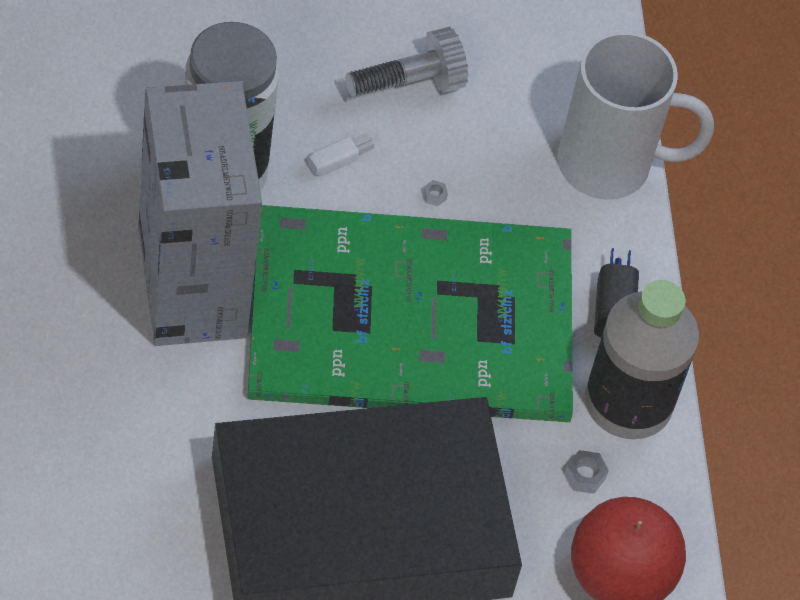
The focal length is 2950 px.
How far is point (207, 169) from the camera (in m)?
1.974
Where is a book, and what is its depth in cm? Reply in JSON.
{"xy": [411, 312], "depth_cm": 212.6}
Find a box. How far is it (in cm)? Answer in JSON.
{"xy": [367, 505], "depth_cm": 199.5}
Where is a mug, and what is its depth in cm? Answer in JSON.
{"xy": [618, 135], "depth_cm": 214.0}
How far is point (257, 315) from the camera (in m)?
2.111
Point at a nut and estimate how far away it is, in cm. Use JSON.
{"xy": [589, 462], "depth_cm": 208.1}
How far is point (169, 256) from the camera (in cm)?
200.3
